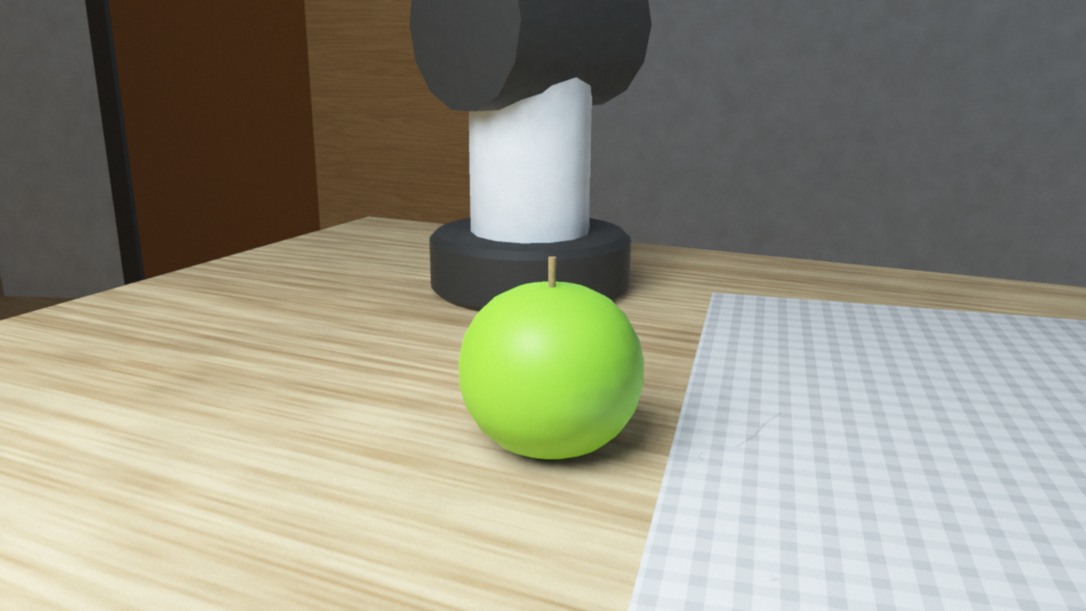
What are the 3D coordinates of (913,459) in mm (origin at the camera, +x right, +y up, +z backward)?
(128, -53, -293)

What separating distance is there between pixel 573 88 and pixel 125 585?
317 mm

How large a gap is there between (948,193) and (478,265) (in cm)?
247.9

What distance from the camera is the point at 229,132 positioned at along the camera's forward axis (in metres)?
1.759

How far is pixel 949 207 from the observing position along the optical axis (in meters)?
2.570

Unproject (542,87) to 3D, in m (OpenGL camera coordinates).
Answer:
(0.000, 0.112, -0.434)

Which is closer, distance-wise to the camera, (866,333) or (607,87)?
(866,333)

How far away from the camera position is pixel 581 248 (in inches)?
17.61

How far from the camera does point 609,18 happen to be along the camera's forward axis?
0.438 metres

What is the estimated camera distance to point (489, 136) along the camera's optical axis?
45.1cm

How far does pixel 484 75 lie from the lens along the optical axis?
42.3 centimetres

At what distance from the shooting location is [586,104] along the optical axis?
457 millimetres

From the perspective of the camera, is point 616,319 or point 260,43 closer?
point 616,319

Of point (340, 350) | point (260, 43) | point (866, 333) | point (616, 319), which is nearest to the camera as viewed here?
point (616, 319)

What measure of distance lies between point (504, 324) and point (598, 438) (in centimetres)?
4.8

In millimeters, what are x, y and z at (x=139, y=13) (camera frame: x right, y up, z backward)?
(-846, 612, -1777)

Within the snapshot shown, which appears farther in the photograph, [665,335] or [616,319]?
[665,335]

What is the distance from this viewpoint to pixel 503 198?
1.496ft

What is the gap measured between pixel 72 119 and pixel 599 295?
2.916m

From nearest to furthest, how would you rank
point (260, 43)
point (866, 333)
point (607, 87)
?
point (866, 333) → point (607, 87) → point (260, 43)

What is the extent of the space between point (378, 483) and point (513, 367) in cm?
6.0

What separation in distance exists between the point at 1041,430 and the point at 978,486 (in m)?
0.062

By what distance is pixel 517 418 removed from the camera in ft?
0.871
